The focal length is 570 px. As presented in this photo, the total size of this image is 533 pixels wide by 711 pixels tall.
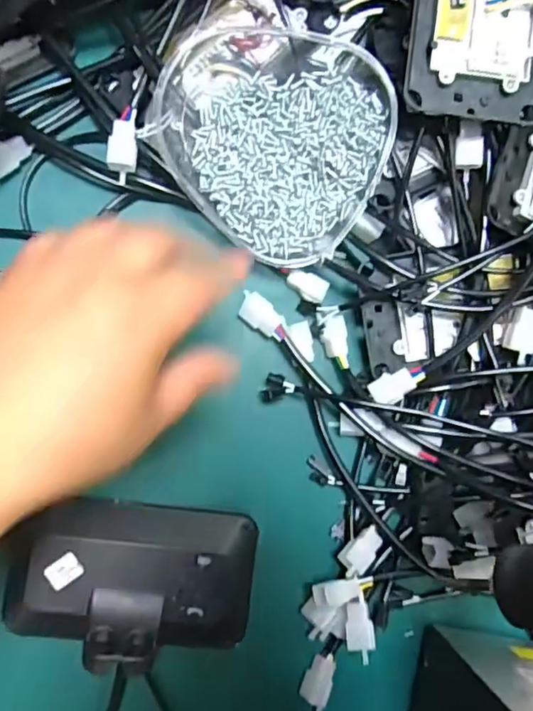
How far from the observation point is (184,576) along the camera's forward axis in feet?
1.230

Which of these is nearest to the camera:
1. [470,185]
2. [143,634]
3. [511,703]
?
[511,703]

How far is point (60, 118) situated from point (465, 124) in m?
0.275

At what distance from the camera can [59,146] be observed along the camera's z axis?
39.1cm

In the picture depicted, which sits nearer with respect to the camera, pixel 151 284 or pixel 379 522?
pixel 151 284

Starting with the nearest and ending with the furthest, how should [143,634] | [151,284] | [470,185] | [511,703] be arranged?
[151,284] < [511,703] < [143,634] < [470,185]

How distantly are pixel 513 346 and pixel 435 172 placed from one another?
0.433 ft

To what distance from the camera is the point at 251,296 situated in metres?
0.398

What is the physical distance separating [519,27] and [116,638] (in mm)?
448

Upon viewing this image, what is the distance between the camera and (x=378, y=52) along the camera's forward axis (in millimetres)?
377

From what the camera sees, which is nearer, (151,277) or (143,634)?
(151,277)

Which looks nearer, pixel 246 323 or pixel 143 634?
pixel 143 634

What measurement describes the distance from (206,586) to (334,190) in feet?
0.909

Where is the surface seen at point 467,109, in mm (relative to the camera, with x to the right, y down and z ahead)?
(125, -152, 351)

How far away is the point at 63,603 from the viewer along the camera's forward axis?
0.361m

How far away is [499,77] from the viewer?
348 millimetres

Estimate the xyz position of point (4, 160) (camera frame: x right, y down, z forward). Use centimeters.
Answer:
(-17.5, -13.0, 37.9)

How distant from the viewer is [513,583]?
224mm

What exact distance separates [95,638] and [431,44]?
1.359ft

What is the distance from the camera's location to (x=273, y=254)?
383 millimetres

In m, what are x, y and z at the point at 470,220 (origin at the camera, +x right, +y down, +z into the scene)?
(0.139, -0.092, 0.387)

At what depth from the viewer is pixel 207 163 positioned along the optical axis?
1.223 ft
